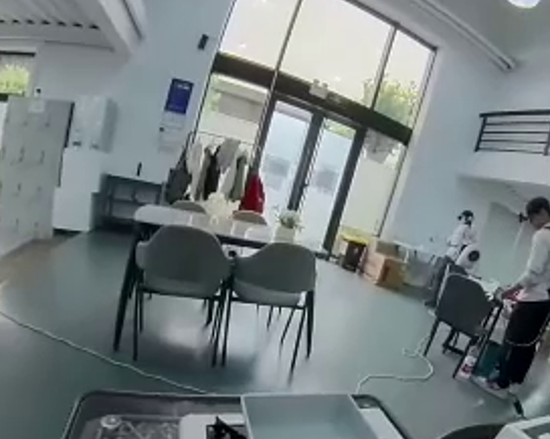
Work out how far the point at [348, 67] is from the camera's viewpoint. A rough figure will do.
4.8 metres

distance camera the point at [362, 183]
A rough figure will do.
5.1 metres

Tell me the distance between the point at [267, 158] and the point at [362, 183]. A rough figure will do.
1.6 metres

Which of these is closer to the viewer: the point at [312, 322] or the point at [261, 221]?
The point at [312, 322]

Range to the point at [476, 106]? A rough figure will do.
4.9 metres

Please estimate how far the point at [476, 106] lies from the point at [261, 221]. A rough figure will do.
4.9 metres

